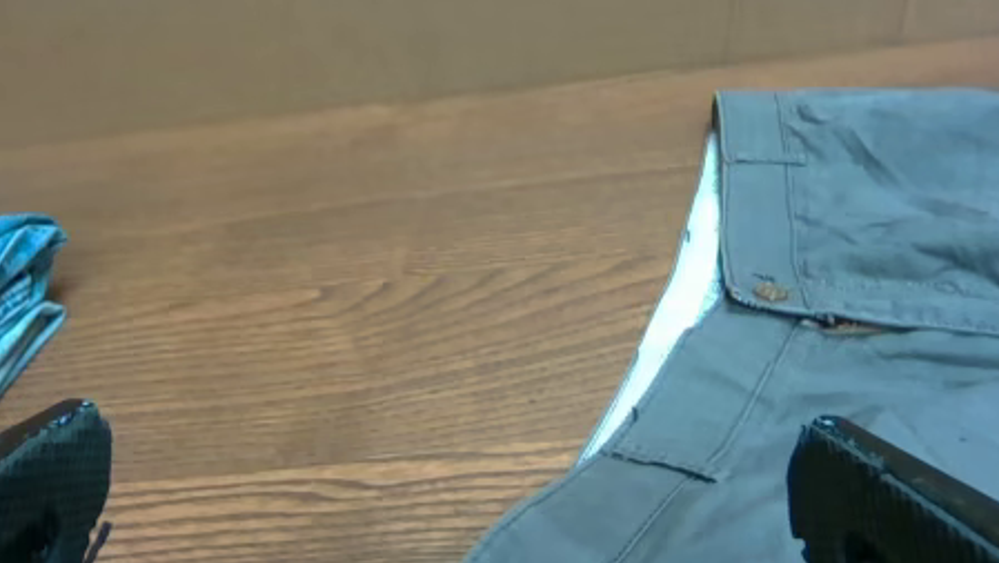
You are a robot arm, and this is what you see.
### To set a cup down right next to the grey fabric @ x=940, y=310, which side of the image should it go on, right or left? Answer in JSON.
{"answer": "right"}

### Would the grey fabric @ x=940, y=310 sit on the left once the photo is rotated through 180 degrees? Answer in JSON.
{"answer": "yes"}

